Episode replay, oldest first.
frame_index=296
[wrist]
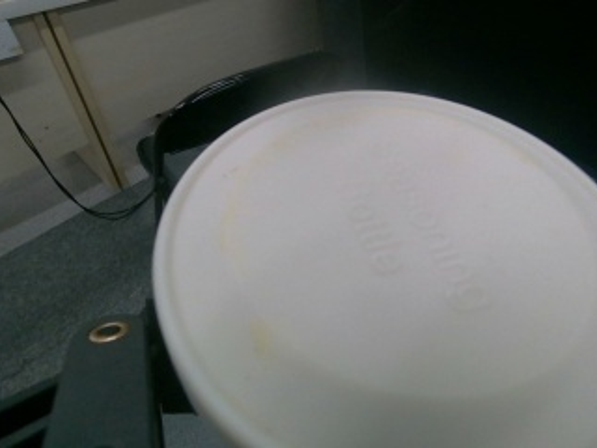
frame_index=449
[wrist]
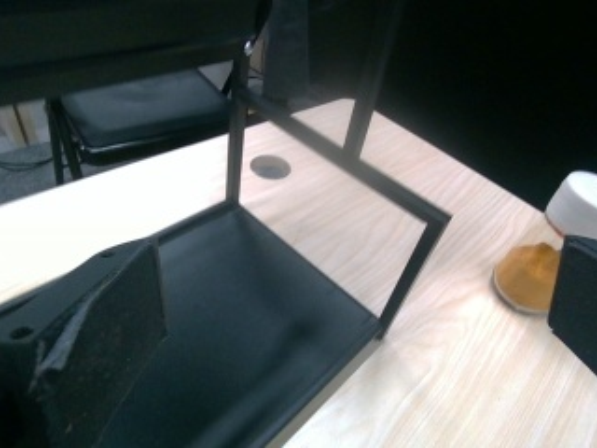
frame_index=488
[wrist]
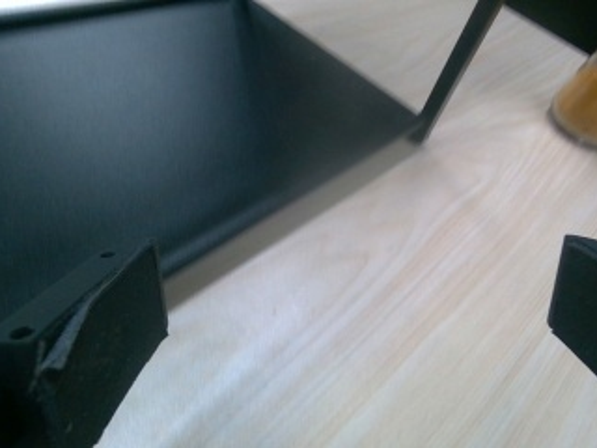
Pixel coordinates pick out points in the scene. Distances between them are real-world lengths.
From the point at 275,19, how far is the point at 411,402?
About 0.276m.
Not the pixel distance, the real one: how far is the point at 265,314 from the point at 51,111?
About 0.147m.
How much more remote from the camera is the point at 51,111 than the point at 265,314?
About 0.037m.
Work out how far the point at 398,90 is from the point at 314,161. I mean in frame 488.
About 0.112m.
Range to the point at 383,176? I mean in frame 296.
About 0.090m.
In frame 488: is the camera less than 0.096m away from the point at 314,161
No.
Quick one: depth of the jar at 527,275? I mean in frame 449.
About 0.331m.
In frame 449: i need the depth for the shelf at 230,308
About 0.306m.
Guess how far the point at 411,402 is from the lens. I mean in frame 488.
About 0.154m.
